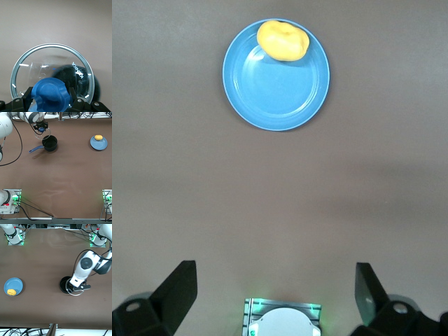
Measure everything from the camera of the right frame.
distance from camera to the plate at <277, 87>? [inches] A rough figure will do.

about 21 inches

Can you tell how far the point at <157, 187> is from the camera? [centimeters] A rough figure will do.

about 61 centimeters

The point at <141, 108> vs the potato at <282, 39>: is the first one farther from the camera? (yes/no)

yes

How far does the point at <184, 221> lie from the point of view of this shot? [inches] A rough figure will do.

about 25 inches

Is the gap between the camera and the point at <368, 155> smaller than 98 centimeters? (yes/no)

yes

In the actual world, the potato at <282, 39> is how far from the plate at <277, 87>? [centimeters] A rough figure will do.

about 9 centimeters

